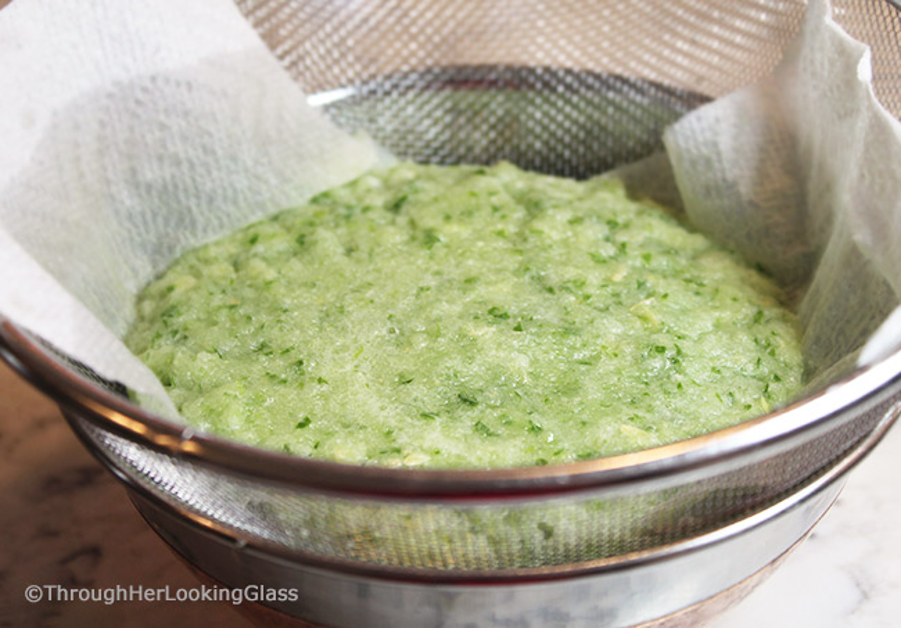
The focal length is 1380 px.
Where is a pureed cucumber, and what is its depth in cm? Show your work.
Position in the image: (465, 325)
Opposite edges: (137, 325), (797, 330)
Apparent size = sqrt((797 - 137)^2 + (330 - 325)^2) = 660 px
Real size: about 15.5 cm
Distance from the camera = focal length * real size / apparent size = 1380 * 15.5 / 660 = 32.4 cm
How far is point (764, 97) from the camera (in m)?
0.380
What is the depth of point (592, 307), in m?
0.328
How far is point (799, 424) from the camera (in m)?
0.240
